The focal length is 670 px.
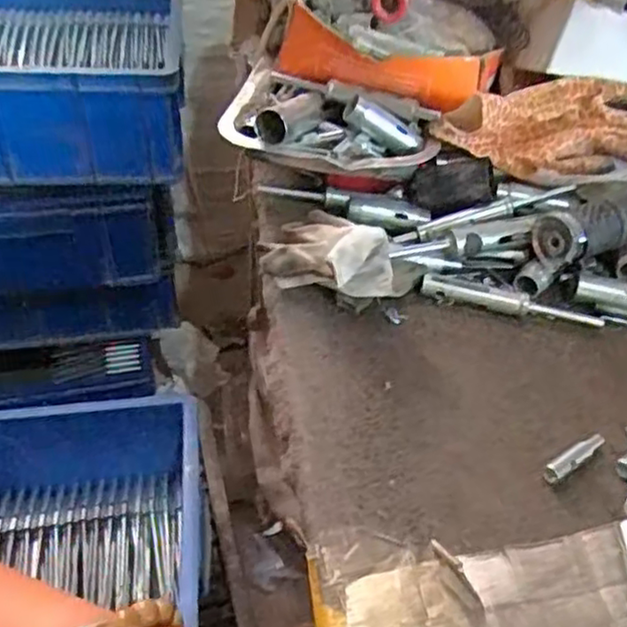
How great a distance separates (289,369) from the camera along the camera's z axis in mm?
450

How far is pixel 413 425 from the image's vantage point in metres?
0.421

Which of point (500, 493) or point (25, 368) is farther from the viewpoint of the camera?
point (25, 368)

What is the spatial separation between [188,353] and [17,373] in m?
0.297

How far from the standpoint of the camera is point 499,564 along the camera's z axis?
0.347m

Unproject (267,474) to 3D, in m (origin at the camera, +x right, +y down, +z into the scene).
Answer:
(-0.063, 0.221, 0.923)

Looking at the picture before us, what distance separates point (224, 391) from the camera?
3.640ft

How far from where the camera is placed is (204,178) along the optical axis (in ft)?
4.440

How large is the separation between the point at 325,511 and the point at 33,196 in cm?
63.9

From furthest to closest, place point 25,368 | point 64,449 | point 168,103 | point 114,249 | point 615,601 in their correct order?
point 25,368, point 114,249, point 168,103, point 64,449, point 615,601

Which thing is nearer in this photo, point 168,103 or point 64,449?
point 64,449

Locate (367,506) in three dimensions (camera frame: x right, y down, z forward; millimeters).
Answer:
(30, 106, 368)

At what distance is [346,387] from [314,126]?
0.253 m

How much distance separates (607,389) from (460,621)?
21.2 centimetres

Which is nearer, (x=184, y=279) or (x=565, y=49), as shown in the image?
(x=565, y=49)

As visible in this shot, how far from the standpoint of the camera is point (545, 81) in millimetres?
580

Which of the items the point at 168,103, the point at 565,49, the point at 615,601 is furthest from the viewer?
the point at 168,103

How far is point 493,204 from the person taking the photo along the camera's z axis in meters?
0.541

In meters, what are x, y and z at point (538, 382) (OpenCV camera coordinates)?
(0.156, 0.048, 0.459)

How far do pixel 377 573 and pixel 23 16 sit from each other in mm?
880

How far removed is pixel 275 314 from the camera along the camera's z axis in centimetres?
48.4

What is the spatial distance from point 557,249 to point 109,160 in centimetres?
56.3

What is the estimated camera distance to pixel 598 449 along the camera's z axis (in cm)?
41.5
